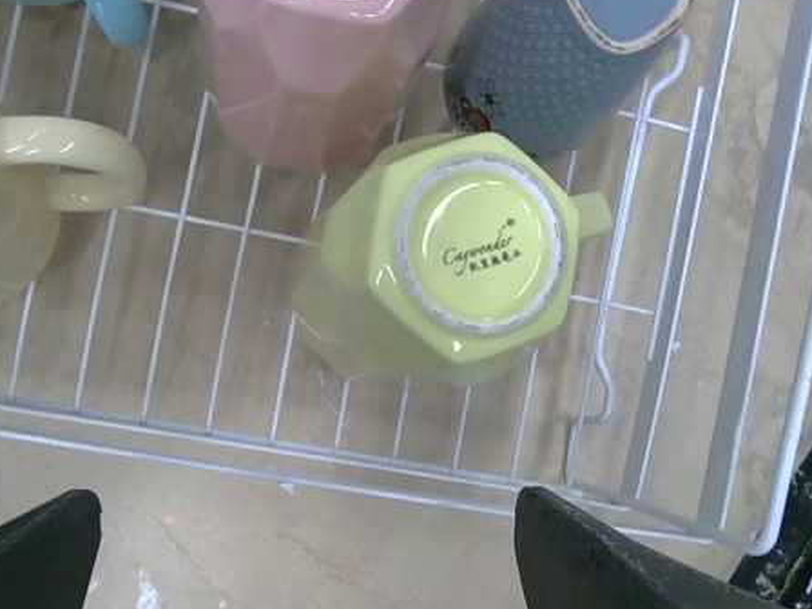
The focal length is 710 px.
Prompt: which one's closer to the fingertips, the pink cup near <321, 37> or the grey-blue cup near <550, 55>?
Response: The pink cup.

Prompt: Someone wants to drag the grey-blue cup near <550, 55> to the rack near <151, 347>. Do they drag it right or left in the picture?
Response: Left.

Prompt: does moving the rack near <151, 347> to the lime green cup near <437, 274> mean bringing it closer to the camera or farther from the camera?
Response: Closer.

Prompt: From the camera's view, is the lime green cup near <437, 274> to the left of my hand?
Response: No.

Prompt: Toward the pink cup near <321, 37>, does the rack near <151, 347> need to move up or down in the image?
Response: Up.

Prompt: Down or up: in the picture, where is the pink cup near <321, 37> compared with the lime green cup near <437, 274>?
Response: Up.

